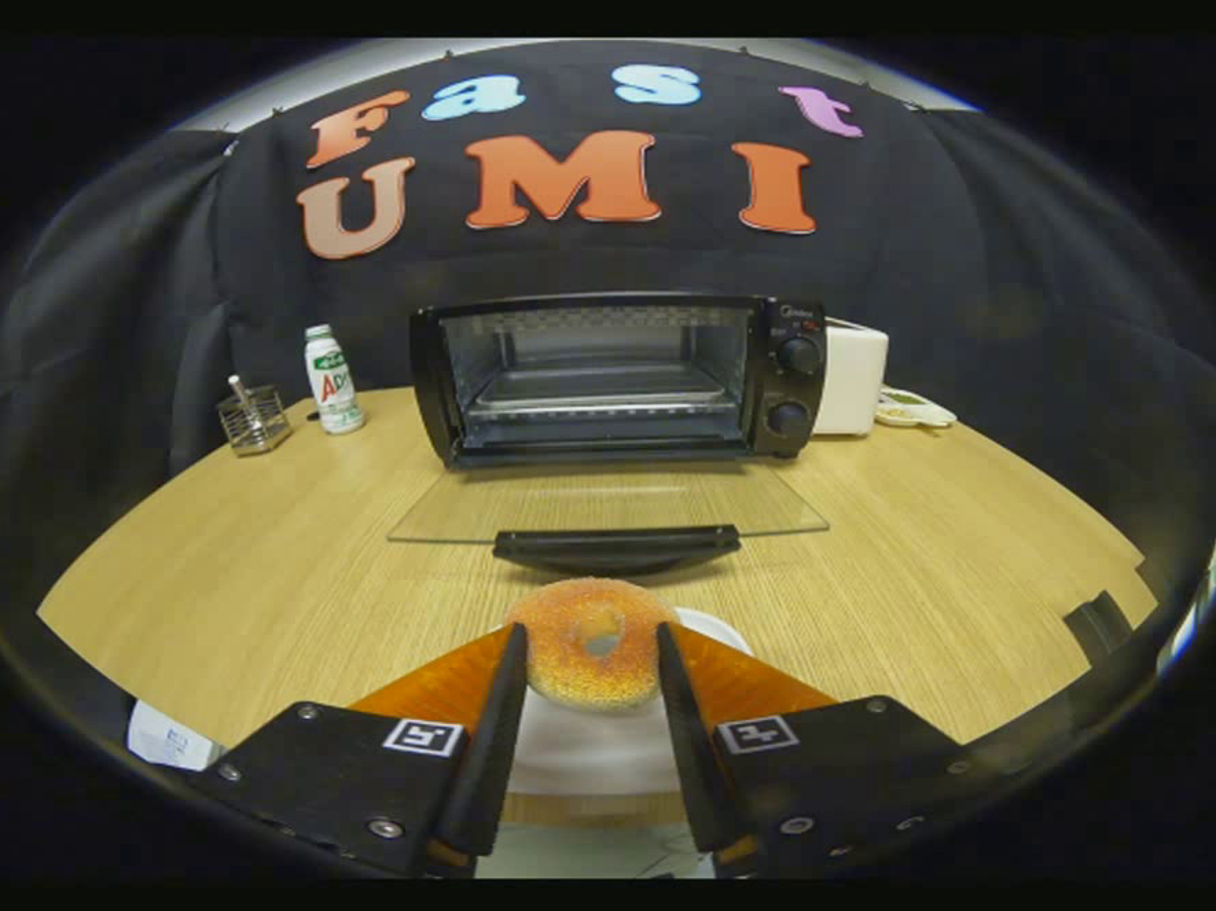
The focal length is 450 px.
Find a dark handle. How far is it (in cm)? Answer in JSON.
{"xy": [616, 547], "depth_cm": 26.2}
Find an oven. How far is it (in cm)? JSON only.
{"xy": [616, 377], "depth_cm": 48.6}
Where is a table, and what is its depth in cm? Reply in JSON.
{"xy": [252, 555], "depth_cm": 32.5}
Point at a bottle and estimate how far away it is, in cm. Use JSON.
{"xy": [333, 379], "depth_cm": 54.9}
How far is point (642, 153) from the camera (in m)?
0.639
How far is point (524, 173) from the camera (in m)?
0.679
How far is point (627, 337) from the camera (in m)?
0.559
